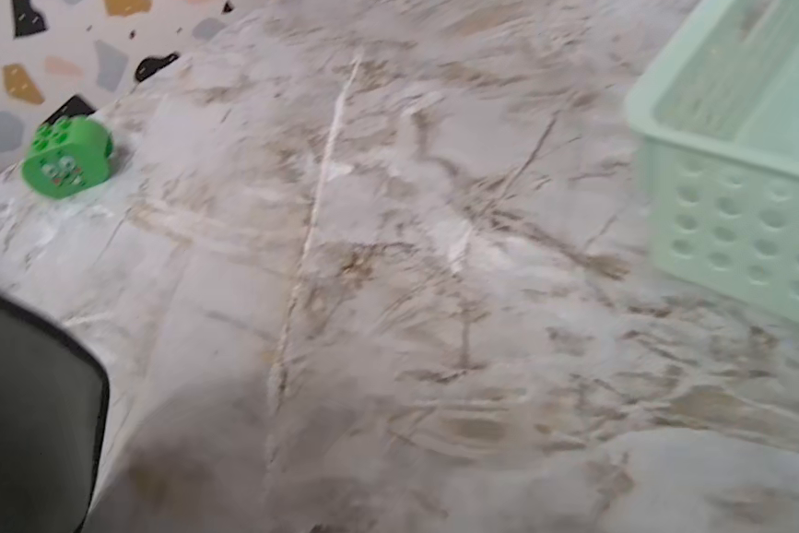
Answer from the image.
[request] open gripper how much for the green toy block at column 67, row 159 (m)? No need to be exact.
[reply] 0.07 m
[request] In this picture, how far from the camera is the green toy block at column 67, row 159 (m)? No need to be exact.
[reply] 0.45 m
